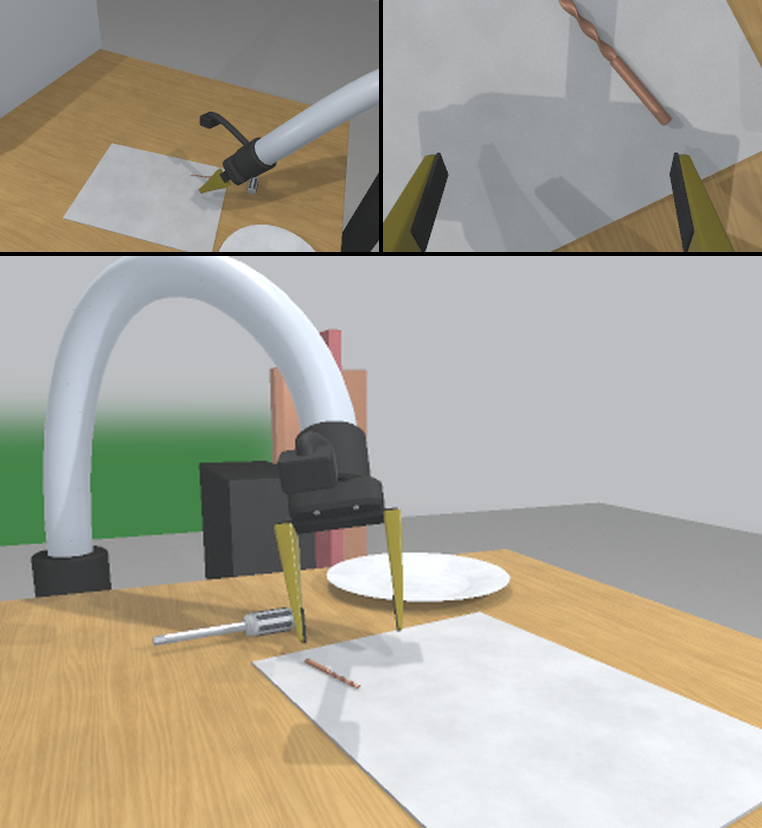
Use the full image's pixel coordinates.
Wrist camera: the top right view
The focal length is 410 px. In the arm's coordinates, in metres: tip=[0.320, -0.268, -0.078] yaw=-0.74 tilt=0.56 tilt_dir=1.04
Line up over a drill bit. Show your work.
Drill bit: at (610, 54)
Spot straight below the gripper: (567, 146)
Error right in the picture ≈ 0.016 m
Error up in the picture ≈ 0.035 m
Picture right, in the arm's axes = (cos(yaw), sin(yaw)) = (cos(-0.74), sin(-0.74)) = (0.738, -0.674)
Picture up, in the arm's axes = (-sin(yaw), cos(yaw)) = (0.674, 0.738)
Move = error right * picture right + error up * picture up = 0.016 * (0.738, -0.674) + 0.035 * (0.674, 0.738) = (0.035, 0.015) m
Goal = tip + move = (0.320, -0.268) + (0.035, 0.015) = (0.355, -0.253) m
Length of the move = sqrt(0.035^2 + 0.015^2) = 0.038 m
Lined up before moving (within 0.02 m)? 0.038 >= 0.02, so no
